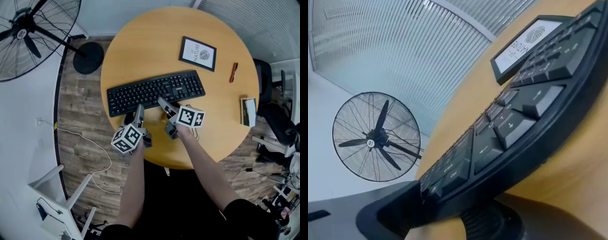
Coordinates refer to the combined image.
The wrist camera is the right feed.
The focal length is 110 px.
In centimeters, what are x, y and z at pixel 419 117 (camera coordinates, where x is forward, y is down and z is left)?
(102.2, -2.5, 37.8)

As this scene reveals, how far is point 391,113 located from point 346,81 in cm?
70.7

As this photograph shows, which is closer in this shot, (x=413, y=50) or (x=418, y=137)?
(x=413, y=50)

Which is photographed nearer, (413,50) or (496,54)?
(496,54)

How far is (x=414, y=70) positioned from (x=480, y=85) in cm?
58.3

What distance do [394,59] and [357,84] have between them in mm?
534

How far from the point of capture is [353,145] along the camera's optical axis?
59.3 cm

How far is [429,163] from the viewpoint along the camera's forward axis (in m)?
0.310

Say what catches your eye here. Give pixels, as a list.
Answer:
- keyboard (524, 120)

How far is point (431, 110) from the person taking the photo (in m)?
0.941

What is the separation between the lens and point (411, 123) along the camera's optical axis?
0.766m

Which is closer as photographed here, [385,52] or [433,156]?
[433,156]

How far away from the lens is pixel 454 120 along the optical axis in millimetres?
335

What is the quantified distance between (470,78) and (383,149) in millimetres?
789

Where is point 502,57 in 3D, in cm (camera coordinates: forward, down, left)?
(26.7, -16.5, -12.2)

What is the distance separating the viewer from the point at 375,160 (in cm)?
67.8

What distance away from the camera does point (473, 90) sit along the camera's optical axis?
0.355m

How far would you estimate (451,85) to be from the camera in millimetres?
765
